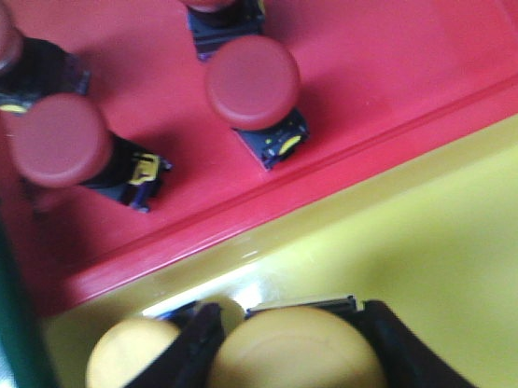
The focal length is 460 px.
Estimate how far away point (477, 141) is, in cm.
25.0
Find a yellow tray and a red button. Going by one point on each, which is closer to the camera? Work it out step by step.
Yellow tray: pixel (469, 237), depth ≈ 24.7 cm
Red button: pixel (252, 78), depth ≈ 18.1 cm
Compare the depths: 18.1 < 24.7
Closer: red button
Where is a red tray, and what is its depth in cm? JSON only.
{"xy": [403, 76], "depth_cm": 26.0}
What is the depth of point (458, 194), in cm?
25.1
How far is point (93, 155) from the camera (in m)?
0.181
